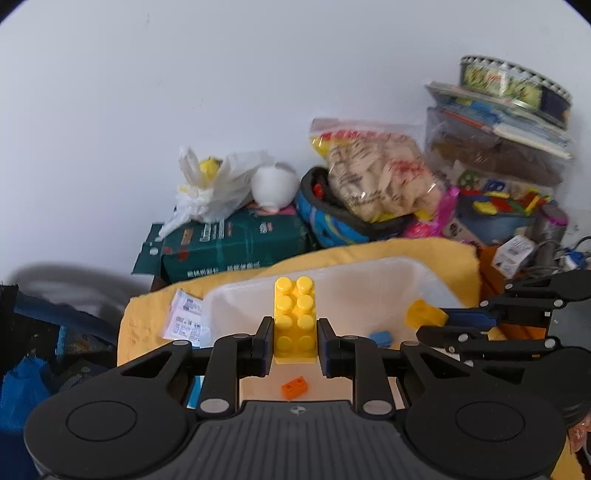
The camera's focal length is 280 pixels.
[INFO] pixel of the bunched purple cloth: bunched purple cloth not found
[INFO] small orange brick in frame: true
[INFO] large yellow brick position in the image: <294, 318>
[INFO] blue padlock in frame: false
